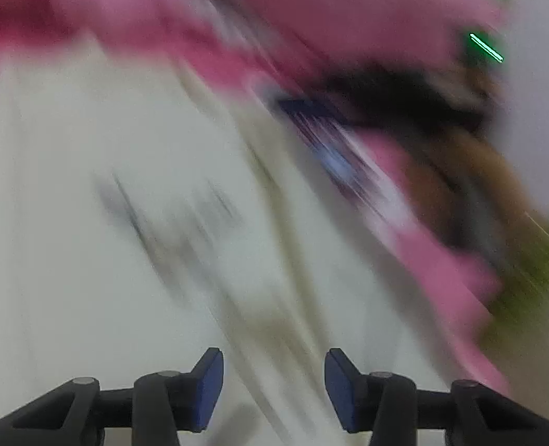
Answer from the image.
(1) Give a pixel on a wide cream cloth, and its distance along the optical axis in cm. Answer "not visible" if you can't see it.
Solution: (x=63, y=232), 15.7 centimetres
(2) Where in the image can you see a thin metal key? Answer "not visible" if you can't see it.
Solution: not visible
